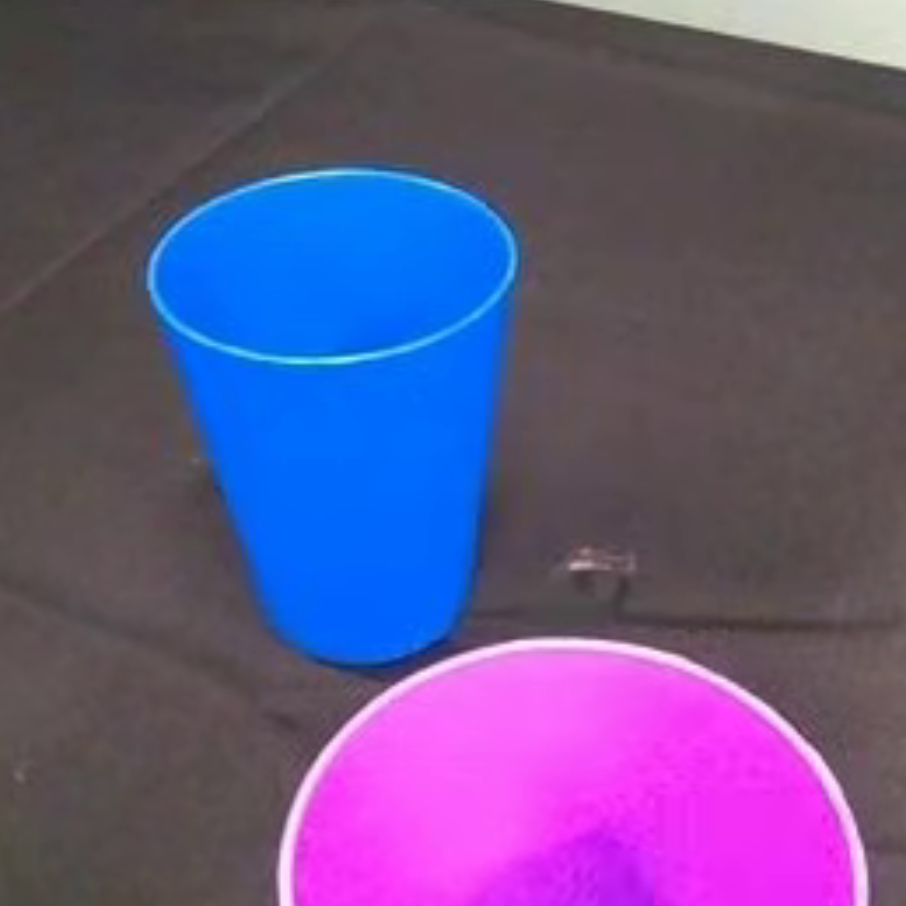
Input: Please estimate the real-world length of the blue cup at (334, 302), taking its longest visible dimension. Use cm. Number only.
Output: 9.2
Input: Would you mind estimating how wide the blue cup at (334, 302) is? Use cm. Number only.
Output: 5.5
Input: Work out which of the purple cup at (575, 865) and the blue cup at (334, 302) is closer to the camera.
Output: purple cup
